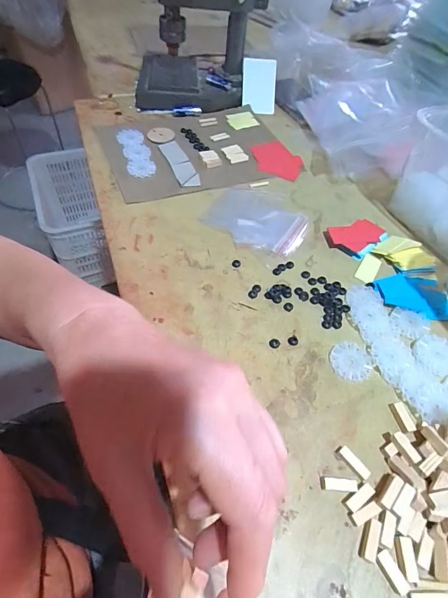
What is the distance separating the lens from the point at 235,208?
0.453 meters

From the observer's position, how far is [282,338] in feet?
1.126

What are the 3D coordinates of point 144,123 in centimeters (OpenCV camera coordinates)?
(-13.1, -28.8, 56.0)

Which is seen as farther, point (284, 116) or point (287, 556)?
point (284, 116)

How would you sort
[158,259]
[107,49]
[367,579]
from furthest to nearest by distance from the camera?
[107,49] > [158,259] > [367,579]

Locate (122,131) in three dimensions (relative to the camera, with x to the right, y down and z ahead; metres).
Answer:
(-0.160, -0.264, 0.536)

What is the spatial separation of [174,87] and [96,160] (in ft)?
0.724

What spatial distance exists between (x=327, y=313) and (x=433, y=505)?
0.185 metres

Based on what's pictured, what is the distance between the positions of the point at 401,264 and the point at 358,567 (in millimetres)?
313

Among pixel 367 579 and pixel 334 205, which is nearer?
pixel 367 579

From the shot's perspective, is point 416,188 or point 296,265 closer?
point 296,265

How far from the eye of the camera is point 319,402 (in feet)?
1.005

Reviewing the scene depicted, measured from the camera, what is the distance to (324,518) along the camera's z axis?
25.2 centimetres

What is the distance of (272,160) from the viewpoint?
0.545 meters

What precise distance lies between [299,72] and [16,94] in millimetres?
951

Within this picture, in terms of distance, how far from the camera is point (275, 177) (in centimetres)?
51.7

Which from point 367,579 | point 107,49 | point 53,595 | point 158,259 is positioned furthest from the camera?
point 107,49

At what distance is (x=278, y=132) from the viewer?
24.14 inches

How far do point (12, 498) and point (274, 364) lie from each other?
9.55 inches

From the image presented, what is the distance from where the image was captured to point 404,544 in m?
0.240

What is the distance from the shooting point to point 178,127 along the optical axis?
57.5 cm

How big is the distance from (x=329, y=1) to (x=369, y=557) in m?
1.420

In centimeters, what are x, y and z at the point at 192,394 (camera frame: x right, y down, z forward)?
(-1.2, 3.7, 13.1)
